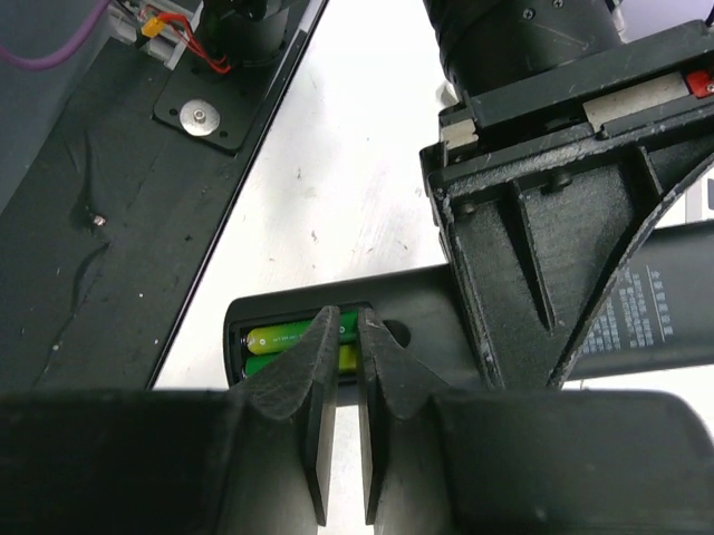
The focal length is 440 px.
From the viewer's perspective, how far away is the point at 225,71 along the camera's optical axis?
13.78 inches

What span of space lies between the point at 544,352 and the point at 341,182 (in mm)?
263

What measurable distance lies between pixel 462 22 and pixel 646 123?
0.07 m

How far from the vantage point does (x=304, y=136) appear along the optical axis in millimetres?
367

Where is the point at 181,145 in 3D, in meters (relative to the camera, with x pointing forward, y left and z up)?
(0.336, 0.133, 0.093)

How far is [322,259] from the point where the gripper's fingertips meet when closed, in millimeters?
207

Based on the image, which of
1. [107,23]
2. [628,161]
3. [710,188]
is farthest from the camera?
[710,188]

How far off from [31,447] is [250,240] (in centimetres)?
31.5

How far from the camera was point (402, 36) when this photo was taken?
16.29 inches

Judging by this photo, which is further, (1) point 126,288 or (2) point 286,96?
(2) point 286,96

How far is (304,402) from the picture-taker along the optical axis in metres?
0.07

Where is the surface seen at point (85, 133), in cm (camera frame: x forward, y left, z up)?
(31.8, 19.7, 9.7)

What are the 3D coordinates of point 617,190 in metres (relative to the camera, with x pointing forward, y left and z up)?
(0.131, -0.079, 0.023)

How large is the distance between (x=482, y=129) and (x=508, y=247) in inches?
1.45

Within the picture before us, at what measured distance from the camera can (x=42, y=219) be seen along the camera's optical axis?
301 mm

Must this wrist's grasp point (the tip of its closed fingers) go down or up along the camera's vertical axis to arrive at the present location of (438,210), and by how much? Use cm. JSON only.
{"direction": "up", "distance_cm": 3.6}

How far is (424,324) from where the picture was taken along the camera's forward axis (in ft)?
0.49

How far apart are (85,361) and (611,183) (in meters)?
0.32

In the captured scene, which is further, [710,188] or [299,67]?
[710,188]

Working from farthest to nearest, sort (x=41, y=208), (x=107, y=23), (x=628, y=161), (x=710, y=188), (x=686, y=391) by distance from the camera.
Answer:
(x=710, y=188), (x=686, y=391), (x=107, y=23), (x=41, y=208), (x=628, y=161)

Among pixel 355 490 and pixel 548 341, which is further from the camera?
pixel 355 490

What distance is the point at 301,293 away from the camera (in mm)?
167

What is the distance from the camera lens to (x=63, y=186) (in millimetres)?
308

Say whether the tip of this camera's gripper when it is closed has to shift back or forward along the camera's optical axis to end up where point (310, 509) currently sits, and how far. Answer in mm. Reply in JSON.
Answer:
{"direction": "back", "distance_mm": 74}

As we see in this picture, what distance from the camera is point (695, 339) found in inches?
5.27

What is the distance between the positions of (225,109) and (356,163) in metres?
0.11

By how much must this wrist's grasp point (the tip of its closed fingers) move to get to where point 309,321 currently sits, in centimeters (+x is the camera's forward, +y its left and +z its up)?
(1.3, 1.4, -0.2)
